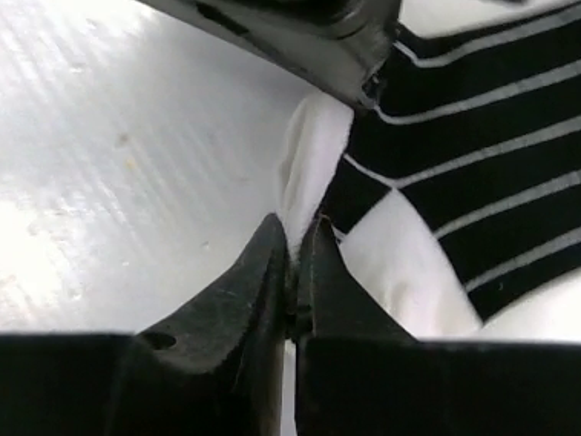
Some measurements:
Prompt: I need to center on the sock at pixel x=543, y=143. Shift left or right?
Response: Right.

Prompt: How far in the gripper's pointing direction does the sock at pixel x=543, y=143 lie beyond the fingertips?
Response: About 3.8cm.

